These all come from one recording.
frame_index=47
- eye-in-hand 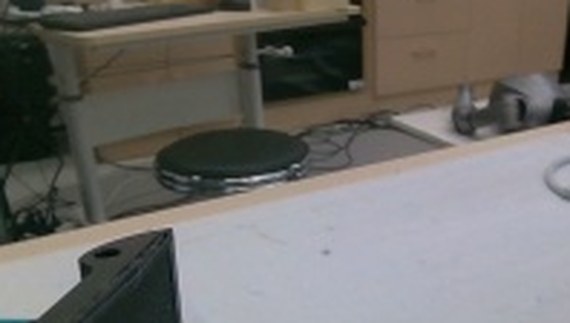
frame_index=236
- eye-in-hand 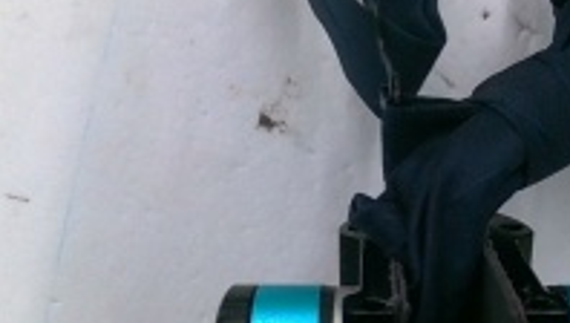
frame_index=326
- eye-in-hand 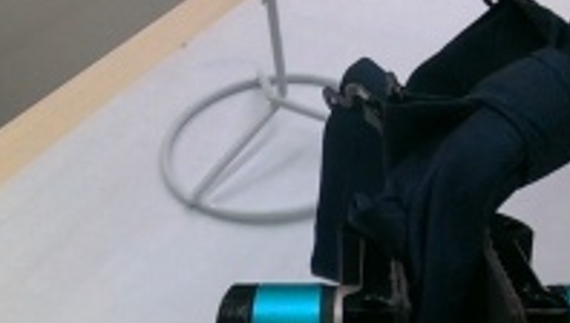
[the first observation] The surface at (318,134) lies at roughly 2.89 m from the camera.
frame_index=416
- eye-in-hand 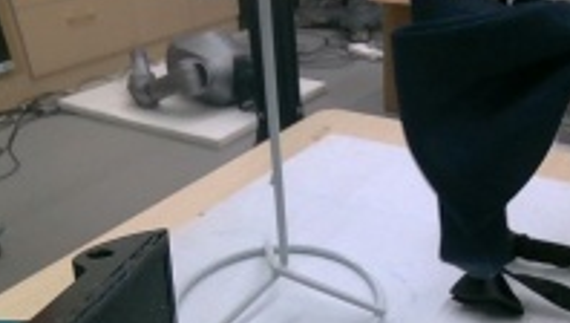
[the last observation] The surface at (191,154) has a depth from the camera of 2.27 m.
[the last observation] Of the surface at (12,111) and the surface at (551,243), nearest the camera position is the surface at (551,243).
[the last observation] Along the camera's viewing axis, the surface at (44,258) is 1.72 m out.
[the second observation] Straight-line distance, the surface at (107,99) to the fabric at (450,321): 0.09 m.
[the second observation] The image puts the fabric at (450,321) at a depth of 0.08 m.
